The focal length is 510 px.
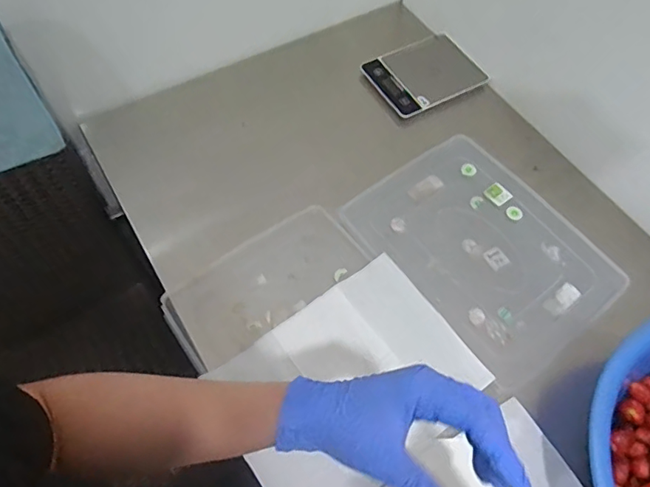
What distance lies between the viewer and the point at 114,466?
1.177 feet

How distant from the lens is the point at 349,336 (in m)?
0.661

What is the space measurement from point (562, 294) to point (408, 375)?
481 millimetres

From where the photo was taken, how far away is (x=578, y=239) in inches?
29.94

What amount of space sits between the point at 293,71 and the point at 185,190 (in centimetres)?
28.8

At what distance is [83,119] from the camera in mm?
854

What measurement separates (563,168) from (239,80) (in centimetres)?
57.3

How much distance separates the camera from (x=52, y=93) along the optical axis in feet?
2.636

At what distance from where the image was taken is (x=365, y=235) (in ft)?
2.497

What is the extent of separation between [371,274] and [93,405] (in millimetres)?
412

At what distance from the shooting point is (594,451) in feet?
1.711

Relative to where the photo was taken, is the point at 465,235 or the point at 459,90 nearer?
the point at 465,235

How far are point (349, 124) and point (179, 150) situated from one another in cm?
28.7

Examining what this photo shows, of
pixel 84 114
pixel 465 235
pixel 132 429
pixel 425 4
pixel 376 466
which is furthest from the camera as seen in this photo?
pixel 425 4

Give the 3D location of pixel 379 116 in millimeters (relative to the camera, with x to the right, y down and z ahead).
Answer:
(90, -211, 854)

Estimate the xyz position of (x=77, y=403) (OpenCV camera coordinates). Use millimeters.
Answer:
(-176, 114, 363)

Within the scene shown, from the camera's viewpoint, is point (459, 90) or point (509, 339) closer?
point (509, 339)

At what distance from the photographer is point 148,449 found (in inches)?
14.22

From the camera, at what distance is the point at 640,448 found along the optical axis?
58.8cm

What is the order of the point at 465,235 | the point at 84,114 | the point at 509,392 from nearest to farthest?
the point at 509,392, the point at 465,235, the point at 84,114

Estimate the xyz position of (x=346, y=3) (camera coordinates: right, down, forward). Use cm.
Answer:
(3.9, -44.6, 95.0)

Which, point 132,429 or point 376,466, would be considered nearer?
point 376,466

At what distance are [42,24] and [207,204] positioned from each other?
32.2 cm
